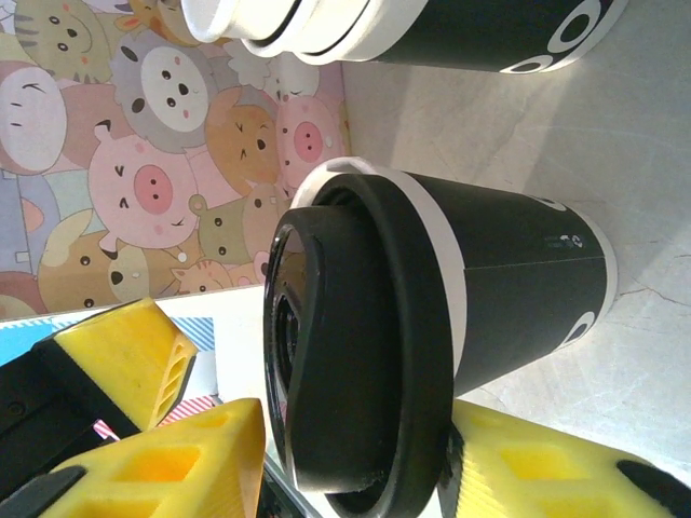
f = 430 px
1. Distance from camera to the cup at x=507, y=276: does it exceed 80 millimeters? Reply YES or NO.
YES
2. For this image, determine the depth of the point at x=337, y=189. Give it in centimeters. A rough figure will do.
11 centimeters
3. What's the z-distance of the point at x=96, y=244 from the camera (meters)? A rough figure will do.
0.22 meters
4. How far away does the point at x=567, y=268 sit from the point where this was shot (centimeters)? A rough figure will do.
14 centimeters
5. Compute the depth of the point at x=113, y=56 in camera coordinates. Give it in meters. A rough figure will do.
0.24 meters
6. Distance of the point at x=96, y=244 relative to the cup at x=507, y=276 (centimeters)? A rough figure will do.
20 centimeters
